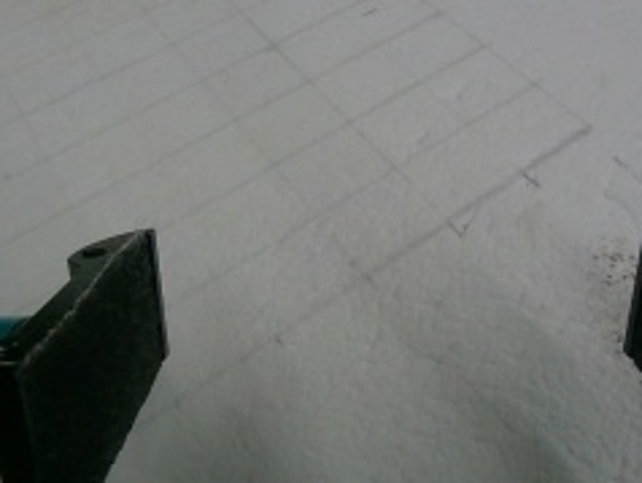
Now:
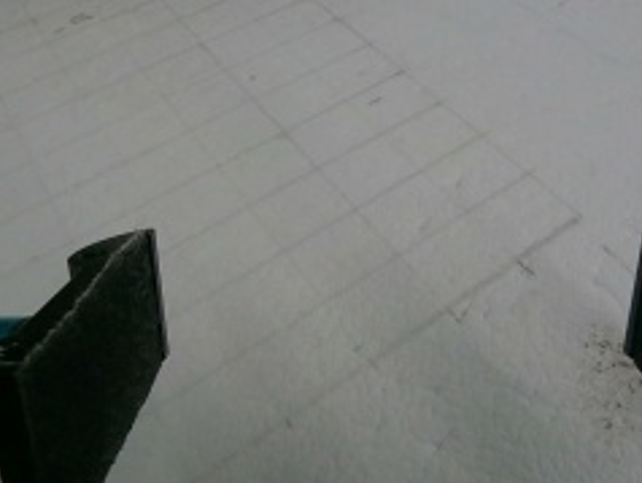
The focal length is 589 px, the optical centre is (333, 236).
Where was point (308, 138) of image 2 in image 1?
[299, 51]
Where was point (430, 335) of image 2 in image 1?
[429, 249]
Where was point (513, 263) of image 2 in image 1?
[518, 175]
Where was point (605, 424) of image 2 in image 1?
[615, 337]
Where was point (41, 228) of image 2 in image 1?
[14, 145]
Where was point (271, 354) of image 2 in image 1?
[259, 270]
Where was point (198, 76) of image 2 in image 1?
out of view
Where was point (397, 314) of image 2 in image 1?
[394, 228]
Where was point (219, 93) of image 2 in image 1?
[203, 5]
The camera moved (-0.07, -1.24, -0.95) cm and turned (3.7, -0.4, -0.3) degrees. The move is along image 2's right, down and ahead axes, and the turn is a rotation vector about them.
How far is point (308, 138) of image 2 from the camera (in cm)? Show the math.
Same point in image 1: (299, 51)
Lens distortion: small
Corrected for the turn = (299, 51) rotated by (-3.7, 0.4, 0.3) degrees = (305, 92)
Shift in y = 92 - 138 = -46 px
Pixels from centre = 92 - 236 = -144 px
Depth = (focal length * move down - pixels from centre * move ahead) / shift = (589 * (-1.24) - (-144) * (-0.95)) / (-46) = (-730.36 - 136.8) / (-46) = -867.16 / (-46) = 18.9 cm
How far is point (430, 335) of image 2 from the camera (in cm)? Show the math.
Same point in image 1: (429, 249)
Lens distortion: small
Corrected for the turn = (429, 249) rotated by (-3.7, 0.4, 0.3) degrees = (433, 288)
Shift in y = 288 - 335 = -47 px
Pixels from centre = 288 - 236 = 52 px
Depth = (focal length * move down - pixels from centre * move ahead) / shift = (589 * (-1.24) - 52 * (-0.95)) / (-47) = (-730.36 - (-49.4)) / (-47) = -680.96 / (-47) = 14.5 cm
